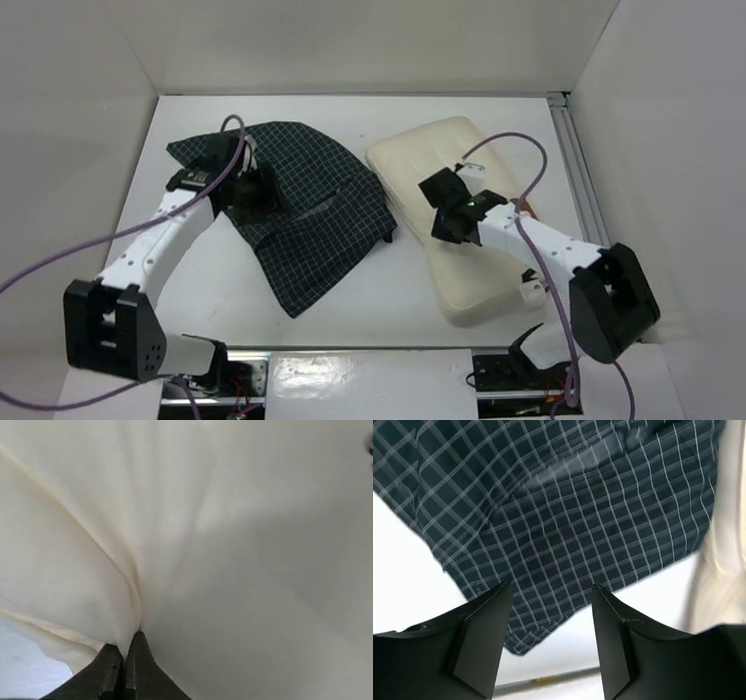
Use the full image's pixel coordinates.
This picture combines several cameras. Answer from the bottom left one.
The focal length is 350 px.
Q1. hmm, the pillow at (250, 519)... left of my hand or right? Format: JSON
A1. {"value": "right"}

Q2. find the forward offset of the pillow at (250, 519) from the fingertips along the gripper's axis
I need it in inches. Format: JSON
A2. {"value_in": 2.3}

